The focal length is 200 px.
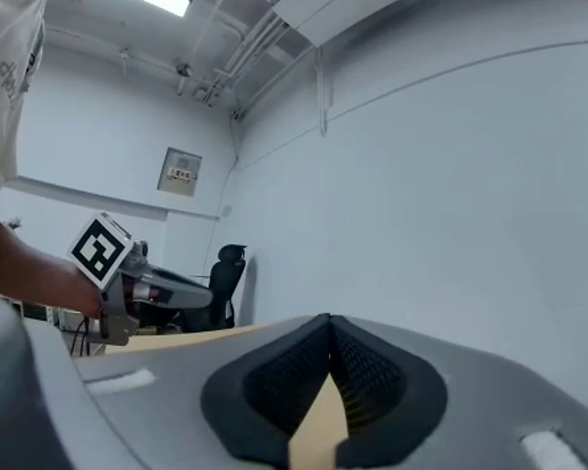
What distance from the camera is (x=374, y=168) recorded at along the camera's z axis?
0.966 meters

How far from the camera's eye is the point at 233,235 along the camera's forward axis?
2.309 metres

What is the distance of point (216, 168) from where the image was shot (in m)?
2.523

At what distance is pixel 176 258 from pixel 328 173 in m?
2.072

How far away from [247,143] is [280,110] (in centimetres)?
69.6

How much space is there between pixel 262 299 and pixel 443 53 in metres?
2.128

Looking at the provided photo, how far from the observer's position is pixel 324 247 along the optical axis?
46.81 inches

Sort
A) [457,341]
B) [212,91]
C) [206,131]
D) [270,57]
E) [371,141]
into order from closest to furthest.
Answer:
[457,341], [371,141], [270,57], [212,91], [206,131]

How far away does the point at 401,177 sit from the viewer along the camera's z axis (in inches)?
33.13

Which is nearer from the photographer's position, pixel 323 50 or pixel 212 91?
pixel 323 50

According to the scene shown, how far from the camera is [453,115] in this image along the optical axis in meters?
0.637

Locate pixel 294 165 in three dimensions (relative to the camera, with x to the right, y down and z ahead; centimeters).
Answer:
(-1.0, -55.0, 154.7)

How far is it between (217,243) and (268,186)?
1159 mm

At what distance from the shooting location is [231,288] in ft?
5.870

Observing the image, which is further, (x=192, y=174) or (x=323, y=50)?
(x=192, y=174)

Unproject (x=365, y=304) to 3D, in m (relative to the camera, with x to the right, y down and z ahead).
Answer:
(0.342, 0.348, 0.924)

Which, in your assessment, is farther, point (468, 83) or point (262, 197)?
point (262, 197)

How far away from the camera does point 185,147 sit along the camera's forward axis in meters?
2.282

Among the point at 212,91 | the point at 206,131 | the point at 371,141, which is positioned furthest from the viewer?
the point at 206,131

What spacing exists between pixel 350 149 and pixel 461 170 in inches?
25.77

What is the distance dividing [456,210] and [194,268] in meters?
2.651

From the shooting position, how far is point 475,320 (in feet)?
1.744

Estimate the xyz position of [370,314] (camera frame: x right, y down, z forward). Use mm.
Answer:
(358, 394, 893)
